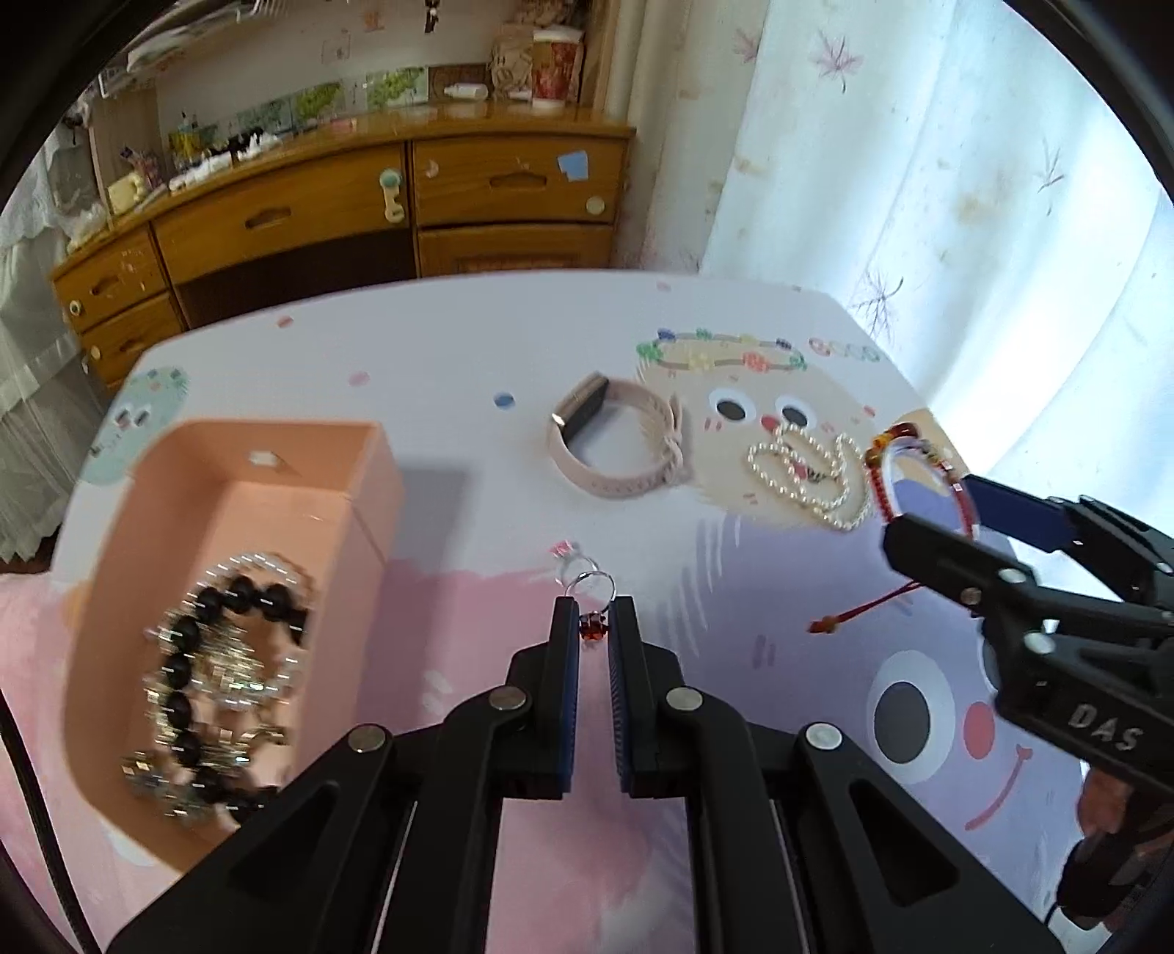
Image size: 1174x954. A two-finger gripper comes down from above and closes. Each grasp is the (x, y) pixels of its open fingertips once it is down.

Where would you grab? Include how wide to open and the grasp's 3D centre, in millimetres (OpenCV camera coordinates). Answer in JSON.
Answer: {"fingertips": [[533, 420], [700, 462]], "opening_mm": 84, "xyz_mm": [16, -28, 216]}

